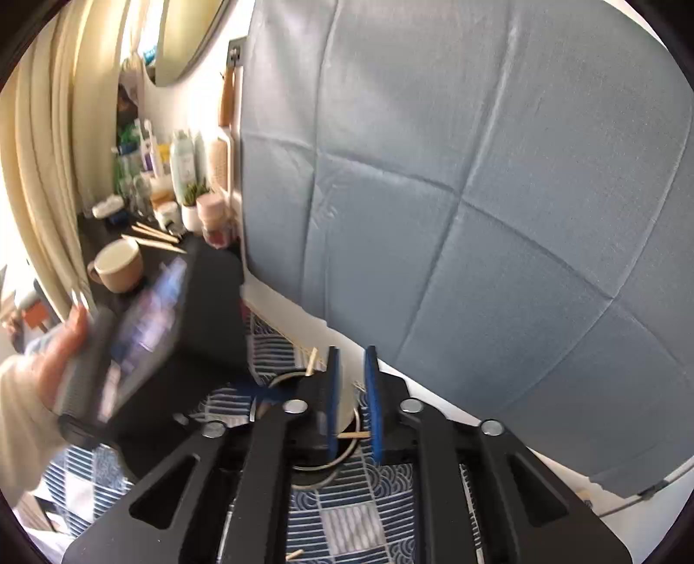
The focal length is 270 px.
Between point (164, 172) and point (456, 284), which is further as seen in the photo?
point (164, 172)

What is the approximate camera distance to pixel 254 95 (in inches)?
12.75

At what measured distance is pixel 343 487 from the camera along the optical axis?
0.967 ft

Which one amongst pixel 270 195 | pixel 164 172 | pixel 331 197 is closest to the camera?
pixel 331 197

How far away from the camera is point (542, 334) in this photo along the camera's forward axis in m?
0.247

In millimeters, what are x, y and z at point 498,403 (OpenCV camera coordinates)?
(236, 178, 337)

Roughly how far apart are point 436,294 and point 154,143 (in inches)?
28.76

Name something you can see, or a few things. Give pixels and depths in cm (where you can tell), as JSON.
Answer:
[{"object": "beige mug", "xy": [119, 265], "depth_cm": 34.2}, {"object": "holder", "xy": [304, 473]}, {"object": "grey-blue backdrop", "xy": [477, 195], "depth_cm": 23.1}]

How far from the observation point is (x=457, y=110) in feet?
0.653

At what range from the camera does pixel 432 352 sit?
37.1 cm

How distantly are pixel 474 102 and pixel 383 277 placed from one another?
0.246m

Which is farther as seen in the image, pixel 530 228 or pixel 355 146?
pixel 355 146

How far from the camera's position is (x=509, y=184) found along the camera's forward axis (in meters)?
0.206

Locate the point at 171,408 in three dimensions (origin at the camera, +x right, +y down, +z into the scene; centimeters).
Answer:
(-6.1, 4.2, 7.1)

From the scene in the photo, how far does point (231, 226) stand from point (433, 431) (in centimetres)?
54.3

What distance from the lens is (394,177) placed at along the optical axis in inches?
10.82

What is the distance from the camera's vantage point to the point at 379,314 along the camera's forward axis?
0.398 meters

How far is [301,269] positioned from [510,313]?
334 mm
